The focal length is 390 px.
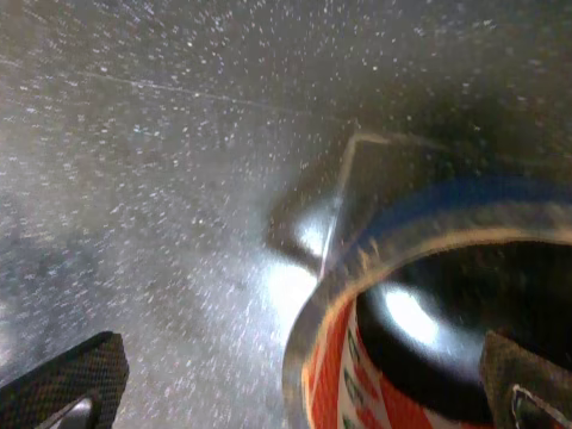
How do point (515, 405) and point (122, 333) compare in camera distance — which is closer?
point (515, 405)

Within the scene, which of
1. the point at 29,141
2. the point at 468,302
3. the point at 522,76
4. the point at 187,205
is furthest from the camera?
the point at 29,141

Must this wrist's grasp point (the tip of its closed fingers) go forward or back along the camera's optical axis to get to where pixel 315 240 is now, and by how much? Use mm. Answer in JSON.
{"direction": "forward", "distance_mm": 41}

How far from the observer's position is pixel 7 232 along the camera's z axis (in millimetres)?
208

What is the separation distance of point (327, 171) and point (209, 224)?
54mm

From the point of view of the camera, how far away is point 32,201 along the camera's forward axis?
19.6cm

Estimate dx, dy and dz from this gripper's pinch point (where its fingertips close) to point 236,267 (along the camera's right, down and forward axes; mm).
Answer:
(-24, -11, 56)

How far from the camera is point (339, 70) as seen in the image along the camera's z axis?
0.13 meters

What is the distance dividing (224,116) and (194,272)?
6.5cm

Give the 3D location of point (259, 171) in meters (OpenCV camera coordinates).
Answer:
(-0.010, -0.016, 0.144)

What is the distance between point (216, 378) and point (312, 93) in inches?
4.86

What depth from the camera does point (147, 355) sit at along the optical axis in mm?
182

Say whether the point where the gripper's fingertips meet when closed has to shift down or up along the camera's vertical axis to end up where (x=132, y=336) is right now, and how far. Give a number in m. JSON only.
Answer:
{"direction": "down", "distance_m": 0.025}

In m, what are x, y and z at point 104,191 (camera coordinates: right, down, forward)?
(-0.080, -0.010, 0.176)

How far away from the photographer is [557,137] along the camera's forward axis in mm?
106

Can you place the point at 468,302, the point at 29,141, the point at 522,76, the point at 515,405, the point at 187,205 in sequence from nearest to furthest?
the point at 515,405, the point at 522,76, the point at 468,302, the point at 187,205, the point at 29,141

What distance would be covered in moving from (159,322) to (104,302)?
0.03 m

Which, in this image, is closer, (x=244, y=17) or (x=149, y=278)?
(x=244, y=17)

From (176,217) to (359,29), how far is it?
9.9 centimetres

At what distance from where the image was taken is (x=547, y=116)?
0.347 feet

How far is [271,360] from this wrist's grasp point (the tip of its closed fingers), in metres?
0.06

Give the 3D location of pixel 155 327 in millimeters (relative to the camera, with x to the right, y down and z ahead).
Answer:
(-58, 51, 177)

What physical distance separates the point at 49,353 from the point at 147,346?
2.78 inches

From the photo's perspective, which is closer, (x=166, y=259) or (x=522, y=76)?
(x=522, y=76)

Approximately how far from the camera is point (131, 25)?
0.16 m

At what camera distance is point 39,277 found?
204mm

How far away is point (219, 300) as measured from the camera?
161 mm
